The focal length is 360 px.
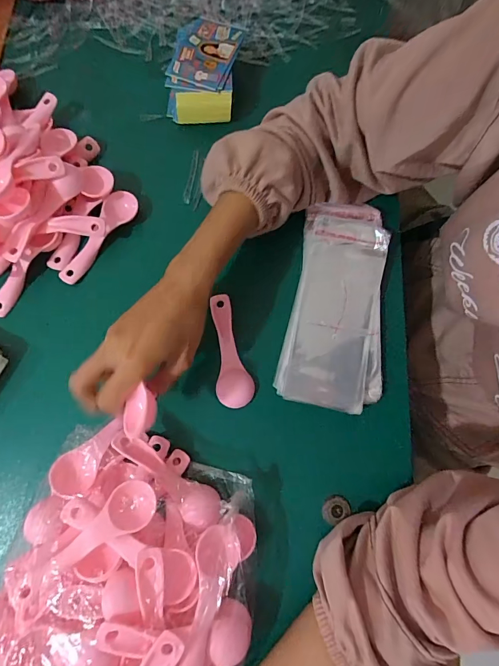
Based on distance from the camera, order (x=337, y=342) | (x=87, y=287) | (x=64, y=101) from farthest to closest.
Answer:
1. (x=64, y=101)
2. (x=87, y=287)
3. (x=337, y=342)

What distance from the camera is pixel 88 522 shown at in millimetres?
274

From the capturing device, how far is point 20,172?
337mm

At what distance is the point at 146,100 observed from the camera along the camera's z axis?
1.378 feet

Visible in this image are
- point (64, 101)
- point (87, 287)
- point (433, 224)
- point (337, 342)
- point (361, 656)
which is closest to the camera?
point (361, 656)

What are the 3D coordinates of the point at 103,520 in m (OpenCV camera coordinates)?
(-0.111, 0.142, 0.274)

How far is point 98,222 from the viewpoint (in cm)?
36.4

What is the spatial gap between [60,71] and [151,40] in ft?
0.38

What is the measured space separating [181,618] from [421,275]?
450 mm

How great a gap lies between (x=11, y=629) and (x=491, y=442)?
0.48 meters

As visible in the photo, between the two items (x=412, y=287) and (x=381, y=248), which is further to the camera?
(x=412, y=287)

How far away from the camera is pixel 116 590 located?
10.36 inches

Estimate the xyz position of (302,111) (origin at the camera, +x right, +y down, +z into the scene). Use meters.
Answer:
(0.045, -0.188, 0.307)

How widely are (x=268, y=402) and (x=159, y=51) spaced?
0.44 metres

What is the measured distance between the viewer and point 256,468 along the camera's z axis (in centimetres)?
33.3

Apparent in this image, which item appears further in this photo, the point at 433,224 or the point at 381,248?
the point at 433,224

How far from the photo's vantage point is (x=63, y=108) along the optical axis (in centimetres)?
41.2

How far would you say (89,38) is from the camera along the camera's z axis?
0.45 metres

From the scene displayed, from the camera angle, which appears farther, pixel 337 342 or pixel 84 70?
pixel 84 70

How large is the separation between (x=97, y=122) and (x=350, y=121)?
0.959ft

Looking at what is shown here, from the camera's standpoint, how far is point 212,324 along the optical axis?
1.142ft

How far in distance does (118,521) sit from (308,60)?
530 millimetres

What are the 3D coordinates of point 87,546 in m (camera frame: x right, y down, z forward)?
(-0.121, 0.159, 0.269)
